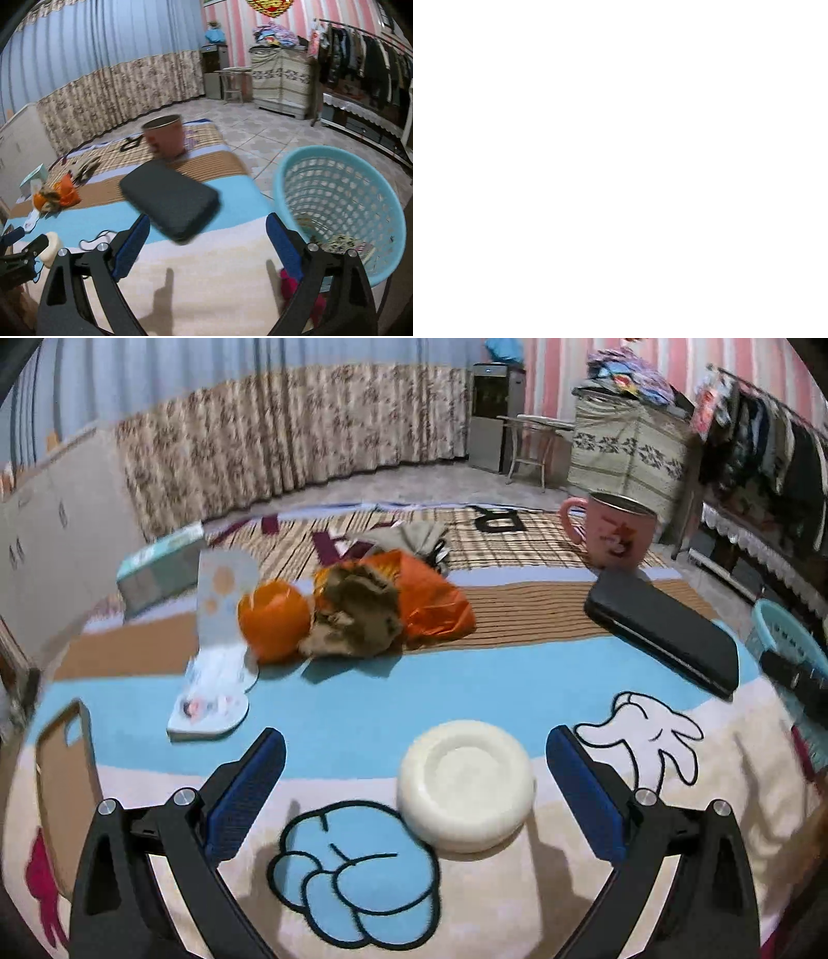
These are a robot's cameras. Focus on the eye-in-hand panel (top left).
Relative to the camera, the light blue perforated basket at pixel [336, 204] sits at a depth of 10.3 inches.
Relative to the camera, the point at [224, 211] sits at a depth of 7.4 inches.
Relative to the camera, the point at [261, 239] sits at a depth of 5.9 inches.
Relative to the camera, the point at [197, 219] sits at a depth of 6.5 inches.
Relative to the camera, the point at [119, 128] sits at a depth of 82.3 inches.
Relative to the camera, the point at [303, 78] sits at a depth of 52.5 inches.
